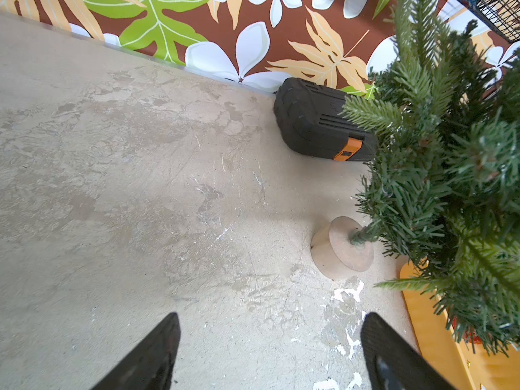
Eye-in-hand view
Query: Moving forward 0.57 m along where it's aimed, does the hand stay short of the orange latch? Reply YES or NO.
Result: NO
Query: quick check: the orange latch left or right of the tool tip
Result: right
